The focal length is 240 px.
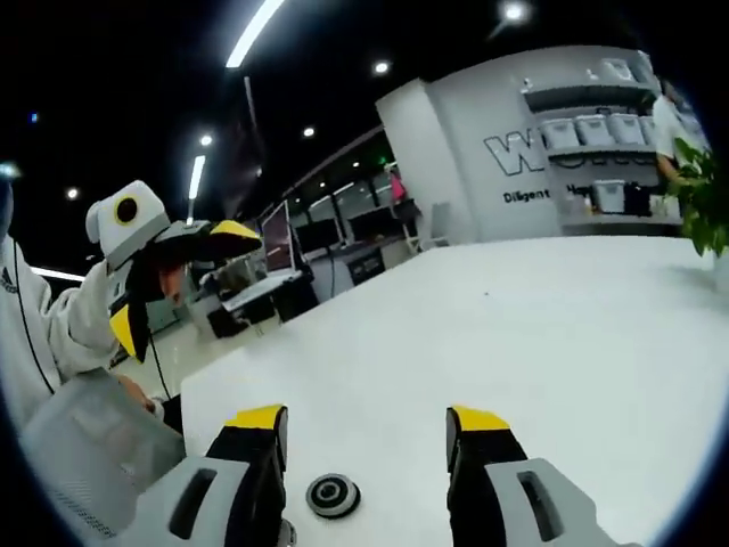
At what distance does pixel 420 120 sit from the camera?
6.663 ft

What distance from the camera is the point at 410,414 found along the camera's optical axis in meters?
0.229

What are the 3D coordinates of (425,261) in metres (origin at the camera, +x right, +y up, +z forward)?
(0.227, 0.109, 0.926)

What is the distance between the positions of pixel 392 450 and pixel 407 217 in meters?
2.544

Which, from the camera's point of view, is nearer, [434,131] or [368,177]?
[434,131]

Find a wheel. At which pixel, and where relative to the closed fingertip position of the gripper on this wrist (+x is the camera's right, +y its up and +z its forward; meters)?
[333,495], offset (-0.030, -0.095, 0.007)

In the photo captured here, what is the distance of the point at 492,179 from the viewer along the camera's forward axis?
6.667 ft

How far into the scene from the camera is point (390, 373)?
0.313 meters

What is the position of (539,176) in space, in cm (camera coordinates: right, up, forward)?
(168.1, 111.0, 172.5)

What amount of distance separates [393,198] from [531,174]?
150.9 cm

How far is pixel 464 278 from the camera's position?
0.605m

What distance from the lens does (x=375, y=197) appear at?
145.48 inches

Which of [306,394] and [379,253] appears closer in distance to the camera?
[306,394]

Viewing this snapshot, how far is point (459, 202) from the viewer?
2172 millimetres

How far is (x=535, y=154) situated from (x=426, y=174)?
1.205 m

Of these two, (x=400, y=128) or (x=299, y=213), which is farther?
(x=299, y=213)

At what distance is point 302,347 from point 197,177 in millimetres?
3247

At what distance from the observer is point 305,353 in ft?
1.446
